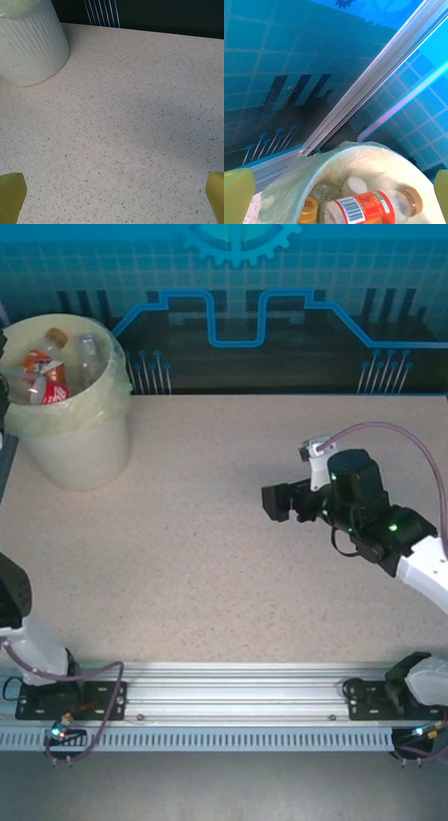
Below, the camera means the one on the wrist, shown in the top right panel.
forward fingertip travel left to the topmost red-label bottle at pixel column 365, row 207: 0.081 m
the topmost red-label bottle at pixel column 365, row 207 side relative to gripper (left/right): Right
